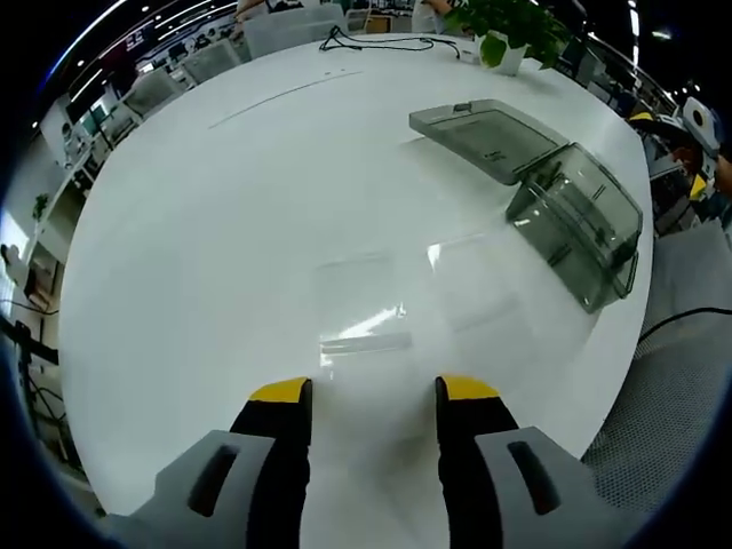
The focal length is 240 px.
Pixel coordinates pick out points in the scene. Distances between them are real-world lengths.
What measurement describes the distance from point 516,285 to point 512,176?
77 millimetres

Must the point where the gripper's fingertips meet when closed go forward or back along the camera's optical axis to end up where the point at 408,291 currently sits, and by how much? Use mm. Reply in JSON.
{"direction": "forward", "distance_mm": 28}

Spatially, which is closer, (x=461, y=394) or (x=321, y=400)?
(x=461, y=394)

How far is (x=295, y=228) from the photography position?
0.543 ft

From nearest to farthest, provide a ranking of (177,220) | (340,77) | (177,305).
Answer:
(177,305) → (177,220) → (340,77)

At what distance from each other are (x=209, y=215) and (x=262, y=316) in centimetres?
11.6

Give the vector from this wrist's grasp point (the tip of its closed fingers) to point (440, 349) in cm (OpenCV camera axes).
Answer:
(3.5, -1.6, 1.2)

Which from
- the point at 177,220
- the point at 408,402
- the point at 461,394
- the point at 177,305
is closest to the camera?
the point at 461,394

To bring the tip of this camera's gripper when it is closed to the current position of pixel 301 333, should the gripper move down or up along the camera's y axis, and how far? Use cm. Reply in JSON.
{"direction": "up", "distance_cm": 2.4}

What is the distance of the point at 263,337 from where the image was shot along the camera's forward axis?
13.1 centimetres

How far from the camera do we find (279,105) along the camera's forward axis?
269mm

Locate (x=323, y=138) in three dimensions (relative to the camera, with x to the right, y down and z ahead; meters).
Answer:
(-0.050, -0.138, 0.216)

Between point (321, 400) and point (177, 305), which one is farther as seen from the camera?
point (177, 305)

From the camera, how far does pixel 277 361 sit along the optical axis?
125 mm

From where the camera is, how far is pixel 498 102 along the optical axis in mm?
219

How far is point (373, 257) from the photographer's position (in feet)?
0.504

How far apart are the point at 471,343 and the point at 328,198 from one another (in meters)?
0.143

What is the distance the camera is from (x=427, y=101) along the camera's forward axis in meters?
0.263

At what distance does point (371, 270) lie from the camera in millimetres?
150

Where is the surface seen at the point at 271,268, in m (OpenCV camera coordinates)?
(-0.067, -0.003, 0.152)

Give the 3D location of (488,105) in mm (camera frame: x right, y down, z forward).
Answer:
(145, -207, 218)

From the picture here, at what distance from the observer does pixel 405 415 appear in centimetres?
11.2

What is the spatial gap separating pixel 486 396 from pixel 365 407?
64 millimetres

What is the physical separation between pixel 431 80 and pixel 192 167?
1.298 ft

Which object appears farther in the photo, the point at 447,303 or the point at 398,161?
the point at 398,161

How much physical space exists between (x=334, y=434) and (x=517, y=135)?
1.017ft

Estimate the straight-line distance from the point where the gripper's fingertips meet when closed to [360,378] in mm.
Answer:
11
